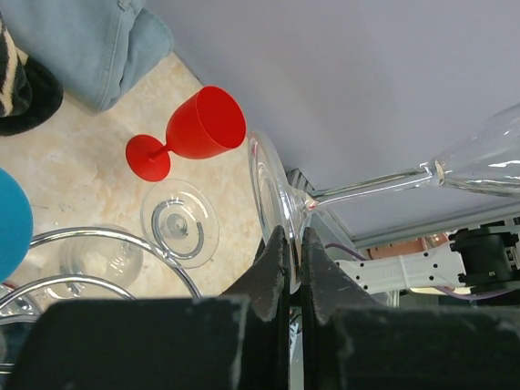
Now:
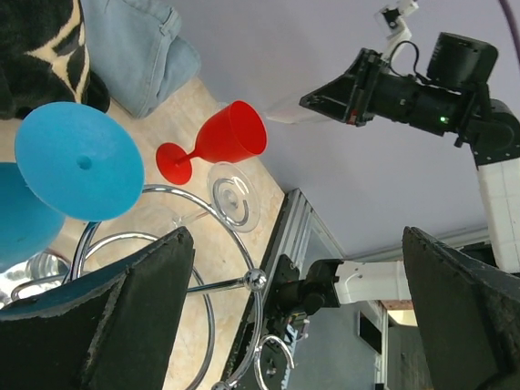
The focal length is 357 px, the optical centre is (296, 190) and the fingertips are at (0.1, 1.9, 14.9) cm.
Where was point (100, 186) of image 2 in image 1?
out of view
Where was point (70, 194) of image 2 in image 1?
out of view
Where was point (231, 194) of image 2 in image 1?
[180, 219]
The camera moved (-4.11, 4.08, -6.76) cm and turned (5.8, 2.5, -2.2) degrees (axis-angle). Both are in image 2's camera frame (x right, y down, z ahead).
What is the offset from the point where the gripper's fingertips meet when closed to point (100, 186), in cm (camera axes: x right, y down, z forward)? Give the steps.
Same point in image 1: out of view, so can't triangulate
Depth ≈ 21.4 cm
Right of the camera = (x - centre x) × depth / focal length = (100 - 296) × 21.4 / 357 = -11.7 cm
Down from the camera = (y - centre y) × depth / focal length = (186 - 190) × 21.4 / 357 = -0.2 cm
Offset = (right, down, depth) - fingertips = (-11.7, -0.2, 21.4) - (0.1, 1.9, 14.9) = (-11.8, -2.1, 6.5) cm
Between the fingers? no
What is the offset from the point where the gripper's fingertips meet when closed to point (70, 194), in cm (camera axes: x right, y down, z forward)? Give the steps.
Same point in image 1: out of view, so can't triangulate
Depth ≈ 19.6 cm
Right of the camera = (x - centre x) × depth / focal length = (70 - 296) × 19.6 / 357 = -12.4 cm
Down from the camera = (y - centre y) × depth / focal length = (194 - 190) × 19.6 / 357 = 0.2 cm
Offset = (right, down, depth) - fingertips = (-12.4, 0.2, 19.6) - (0.1, 1.9, 14.9) = (-12.5, -1.7, 4.7) cm
Between the fingers? no
